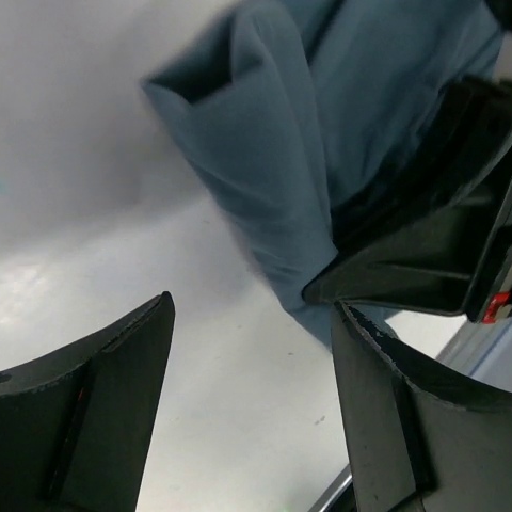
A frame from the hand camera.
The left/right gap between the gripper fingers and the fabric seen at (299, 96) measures 17 millimeters to the right.
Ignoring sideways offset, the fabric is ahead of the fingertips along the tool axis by 73 millimeters.
